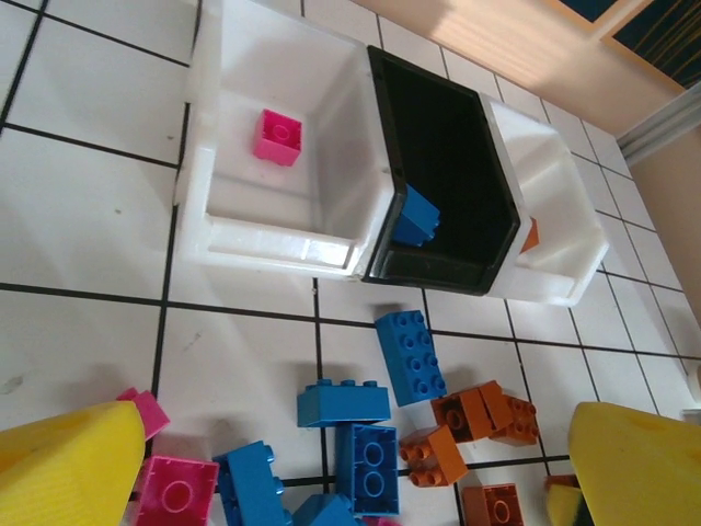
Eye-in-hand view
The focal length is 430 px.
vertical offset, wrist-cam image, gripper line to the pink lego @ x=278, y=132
Up: 17 mm
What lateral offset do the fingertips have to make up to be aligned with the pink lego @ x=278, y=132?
Left: 56 mm
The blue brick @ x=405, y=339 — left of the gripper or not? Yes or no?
No
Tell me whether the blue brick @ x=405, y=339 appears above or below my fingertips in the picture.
Above
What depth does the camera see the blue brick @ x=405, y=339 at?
302 mm
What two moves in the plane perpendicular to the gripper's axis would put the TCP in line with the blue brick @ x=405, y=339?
Right: 37 mm, down: 108 mm
